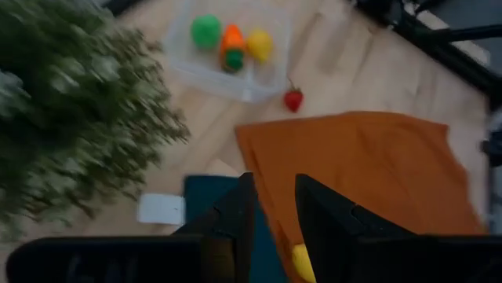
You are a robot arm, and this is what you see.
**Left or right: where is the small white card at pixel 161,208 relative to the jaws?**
left

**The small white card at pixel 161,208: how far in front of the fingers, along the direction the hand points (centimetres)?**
16.5 centimetres

